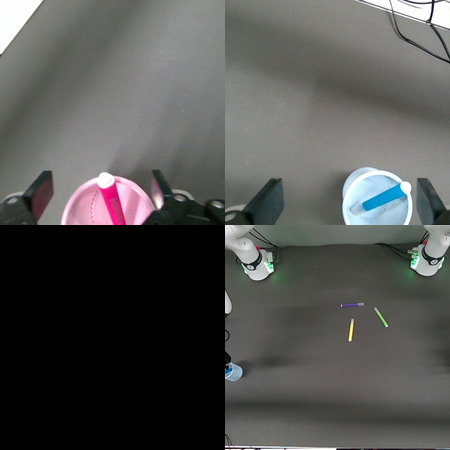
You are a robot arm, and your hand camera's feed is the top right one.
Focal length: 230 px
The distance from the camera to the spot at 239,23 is 416 mm.
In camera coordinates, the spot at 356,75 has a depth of 412 mm.
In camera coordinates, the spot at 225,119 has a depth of 388 mm.
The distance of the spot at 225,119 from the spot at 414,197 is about 341 mm.
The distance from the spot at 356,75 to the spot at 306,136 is 140 mm.
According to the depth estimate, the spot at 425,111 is 408 mm from the camera.
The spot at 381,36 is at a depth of 427 mm.
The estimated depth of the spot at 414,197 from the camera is 384 mm.
